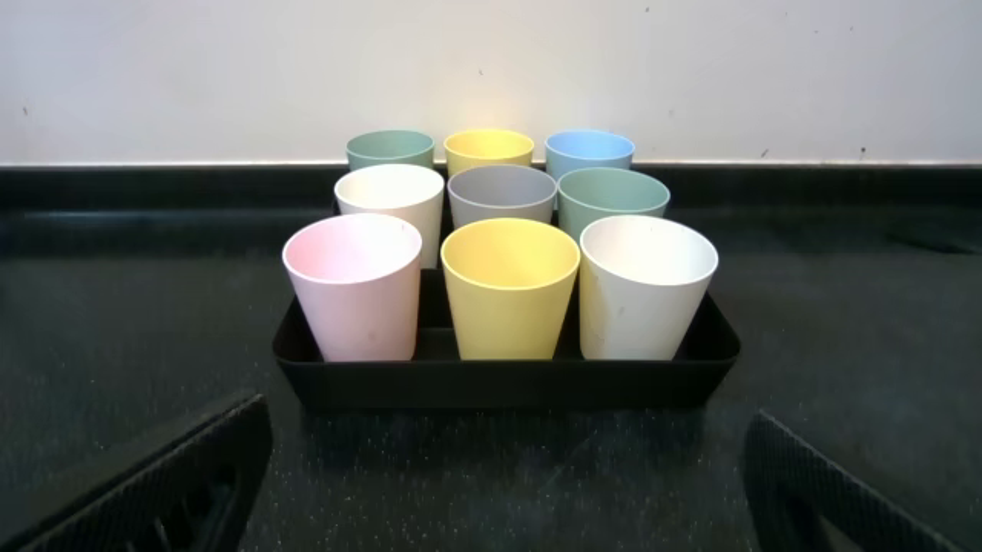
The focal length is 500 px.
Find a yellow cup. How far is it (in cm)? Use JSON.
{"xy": [510, 258], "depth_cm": 29.8}
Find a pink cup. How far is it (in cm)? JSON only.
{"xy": [353, 253], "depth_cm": 30.6}
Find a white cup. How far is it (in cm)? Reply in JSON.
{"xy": [649, 258], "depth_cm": 30.0}
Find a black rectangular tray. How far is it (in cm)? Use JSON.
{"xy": [438, 381], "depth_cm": 27.1}
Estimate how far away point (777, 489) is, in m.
0.086
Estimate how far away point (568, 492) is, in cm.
24.5
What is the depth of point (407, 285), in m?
0.265
